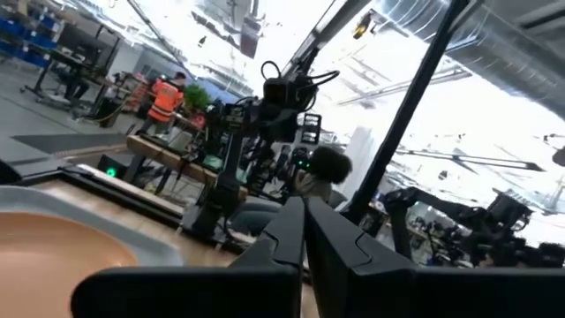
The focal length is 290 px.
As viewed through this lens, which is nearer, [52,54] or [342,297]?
[342,297]

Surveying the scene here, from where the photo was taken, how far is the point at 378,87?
4879mm

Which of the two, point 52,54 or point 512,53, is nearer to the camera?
point 512,53

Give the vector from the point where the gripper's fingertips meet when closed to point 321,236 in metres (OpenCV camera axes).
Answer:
(0.000, 0.001, -0.031)

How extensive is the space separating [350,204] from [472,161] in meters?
4.999

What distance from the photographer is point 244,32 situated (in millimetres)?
5200

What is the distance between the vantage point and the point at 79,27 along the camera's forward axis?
5.330 metres

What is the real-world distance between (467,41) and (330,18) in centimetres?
129.0

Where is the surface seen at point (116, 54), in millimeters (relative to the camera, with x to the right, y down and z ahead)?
(-3272, -2086, 5521)

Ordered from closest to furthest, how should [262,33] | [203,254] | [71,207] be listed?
[71,207] < [203,254] < [262,33]

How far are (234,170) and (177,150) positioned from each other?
1291mm

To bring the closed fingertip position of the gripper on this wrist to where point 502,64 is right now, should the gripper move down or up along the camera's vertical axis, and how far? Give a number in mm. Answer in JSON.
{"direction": "up", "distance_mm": 977}

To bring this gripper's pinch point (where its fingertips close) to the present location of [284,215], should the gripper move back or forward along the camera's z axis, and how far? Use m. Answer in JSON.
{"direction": "back", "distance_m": 0.026}

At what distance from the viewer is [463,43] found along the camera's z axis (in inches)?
105.52

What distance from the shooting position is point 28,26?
16.509 feet

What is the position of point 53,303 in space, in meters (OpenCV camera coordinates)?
(-0.286, 0.176, 0.350)

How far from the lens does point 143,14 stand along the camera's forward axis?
558.6cm

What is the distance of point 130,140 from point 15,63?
5383mm

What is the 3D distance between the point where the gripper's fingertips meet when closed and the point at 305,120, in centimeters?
47.1

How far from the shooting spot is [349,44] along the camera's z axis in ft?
14.001

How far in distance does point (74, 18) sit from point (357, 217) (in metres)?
6.765

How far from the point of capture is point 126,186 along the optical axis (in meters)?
0.820

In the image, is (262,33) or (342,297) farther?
(262,33)

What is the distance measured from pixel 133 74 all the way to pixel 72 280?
20.096 ft

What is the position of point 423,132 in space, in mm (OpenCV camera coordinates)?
(2501, -528, 5136)

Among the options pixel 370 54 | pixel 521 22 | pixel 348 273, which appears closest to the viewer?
pixel 348 273

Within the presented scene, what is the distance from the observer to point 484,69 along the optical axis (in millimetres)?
2900
